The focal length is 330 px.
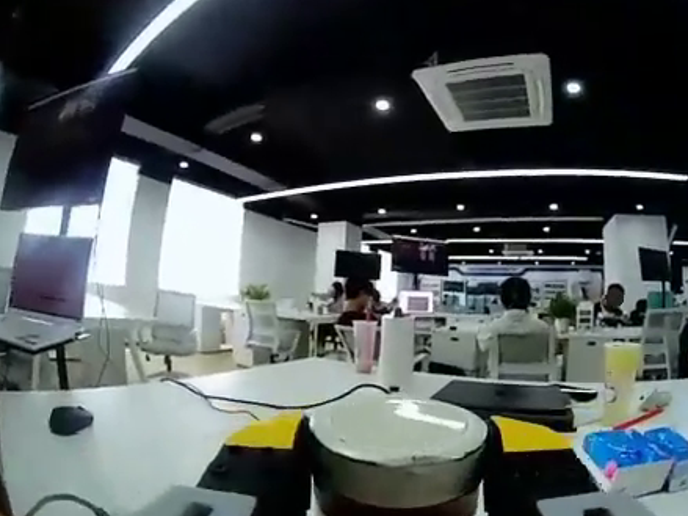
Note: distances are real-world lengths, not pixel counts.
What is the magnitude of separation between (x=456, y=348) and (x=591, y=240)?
4.074 m

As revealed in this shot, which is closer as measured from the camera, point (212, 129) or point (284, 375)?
point (284, 375)

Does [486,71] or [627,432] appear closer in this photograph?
[627,432]

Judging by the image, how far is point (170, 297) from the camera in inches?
119.13

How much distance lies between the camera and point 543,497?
4.9 cm

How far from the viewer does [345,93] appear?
2886 mm

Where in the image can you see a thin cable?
(256,403)

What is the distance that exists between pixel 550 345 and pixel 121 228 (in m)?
5.034

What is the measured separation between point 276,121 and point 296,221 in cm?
349.4

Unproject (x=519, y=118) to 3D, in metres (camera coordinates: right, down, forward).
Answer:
(1.429, -1.204, 2.321)

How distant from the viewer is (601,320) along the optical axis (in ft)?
7.838

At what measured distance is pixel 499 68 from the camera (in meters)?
1.816

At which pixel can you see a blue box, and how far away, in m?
[641,449], 0.250 m

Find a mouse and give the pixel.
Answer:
(71, 417)

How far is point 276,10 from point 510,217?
4.701 metres

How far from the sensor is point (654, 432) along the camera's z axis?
0.286 m

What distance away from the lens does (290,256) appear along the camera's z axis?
6.717m

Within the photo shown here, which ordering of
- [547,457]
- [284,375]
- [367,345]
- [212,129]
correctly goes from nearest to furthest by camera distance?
[547,457] < [284,375] < [367,345] < [212,129]

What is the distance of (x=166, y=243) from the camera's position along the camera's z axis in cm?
458.7

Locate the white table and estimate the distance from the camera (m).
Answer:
(141,447), 0.384 m

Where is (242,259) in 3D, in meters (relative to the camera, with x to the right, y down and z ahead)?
(-1.867, 0.017, 5.851)
